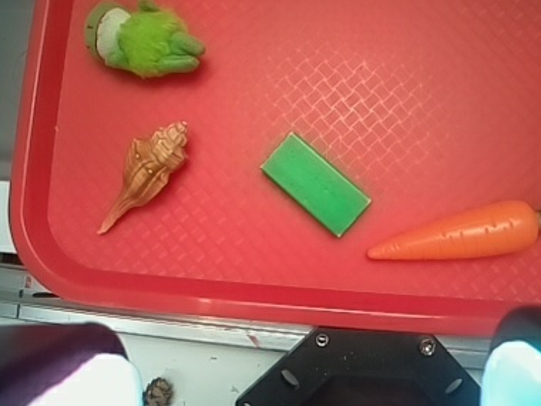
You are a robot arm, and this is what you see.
(1) Between pixel x=76, y=274 and pixel x=315, y=262, what's the distance, in centimetres? Roughly is fine. Spell it out.
Solution: fifteen centimetres
(2) Based on this photo, what's the distance between pixel x=530, y=262 and pixel x=338, y=379, in centimetres? Roughly is fine. Spell it out.
Solution: thirteen centimetres
(3) Pixel x=252, y=257 is how far from pixel x=342, y=321, in centimetres? Roughly is fine. Spell it out.
Solution: six centimetres
(4) How far off is pixel x=252, y=257 from whoever took this picture, in centimetres? Roughly is fine. Spell it out.
Solution: twenty-nine centimetres
(5) Estimate the distance from the camera to pixel x=338, y=379. (Unit: centimetres) Roughly is fine. Spell it out.
Solution: twenty-six centimetres
(6) Give me the range from the camera to pixel x=530, y=262. (Unit: centimetres) Roughly is fine. Spell it out.
Solution: twenty-seven centimetres
